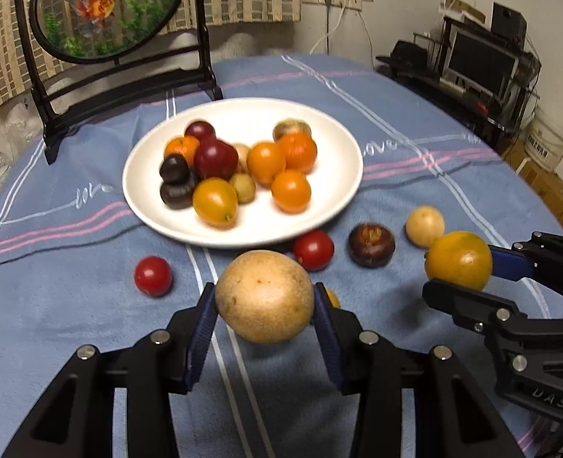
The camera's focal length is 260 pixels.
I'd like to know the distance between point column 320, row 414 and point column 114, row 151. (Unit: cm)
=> 39.1 cm or so.
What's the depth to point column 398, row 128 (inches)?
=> The depth is 13.9 in.
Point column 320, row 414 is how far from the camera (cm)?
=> About 13.3 cm.
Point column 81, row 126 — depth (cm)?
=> Estimated at 37.2 cm.
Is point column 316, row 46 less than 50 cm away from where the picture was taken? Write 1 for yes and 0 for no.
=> 0
